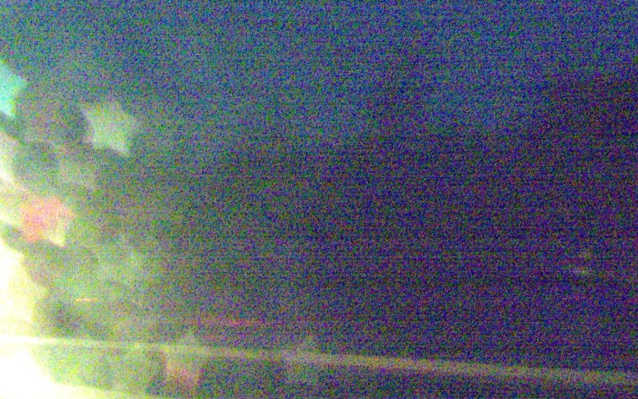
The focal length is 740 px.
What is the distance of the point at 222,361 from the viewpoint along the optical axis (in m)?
7.02

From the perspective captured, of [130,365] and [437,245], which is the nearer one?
[130,365]

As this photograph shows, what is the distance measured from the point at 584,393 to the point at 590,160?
99.7ft

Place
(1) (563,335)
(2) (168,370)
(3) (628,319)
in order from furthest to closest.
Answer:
1. (3) (628,319)
2. (1) (563,335)
3. (2) (168,370)

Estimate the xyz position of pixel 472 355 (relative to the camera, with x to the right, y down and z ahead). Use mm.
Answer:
(1128, 1114, 5277)

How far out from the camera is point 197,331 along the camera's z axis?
126 ft

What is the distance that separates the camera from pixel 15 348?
9.77m

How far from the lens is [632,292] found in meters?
31.8

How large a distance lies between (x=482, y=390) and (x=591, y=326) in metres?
21.8

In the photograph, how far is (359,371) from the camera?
5.86 metres

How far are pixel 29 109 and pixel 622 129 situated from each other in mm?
32537

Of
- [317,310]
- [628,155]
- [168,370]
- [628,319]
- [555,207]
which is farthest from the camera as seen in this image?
[317,310]

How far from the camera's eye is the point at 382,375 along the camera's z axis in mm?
5712

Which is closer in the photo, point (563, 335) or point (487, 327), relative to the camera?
point (563, 335)

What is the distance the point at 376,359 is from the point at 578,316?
22207 millimetres

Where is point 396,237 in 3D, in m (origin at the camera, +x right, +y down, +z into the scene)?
(4.43, 2.14, 41.41)

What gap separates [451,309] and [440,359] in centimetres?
2611

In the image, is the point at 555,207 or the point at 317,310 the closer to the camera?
the point at 555,207

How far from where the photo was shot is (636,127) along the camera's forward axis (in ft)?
99.5

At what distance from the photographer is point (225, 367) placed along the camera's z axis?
22.7 ft

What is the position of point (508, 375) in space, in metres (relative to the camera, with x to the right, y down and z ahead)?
(1.32, 1.19, 4.99)

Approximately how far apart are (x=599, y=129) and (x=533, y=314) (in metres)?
9.08

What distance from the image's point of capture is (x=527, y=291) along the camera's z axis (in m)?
31.1
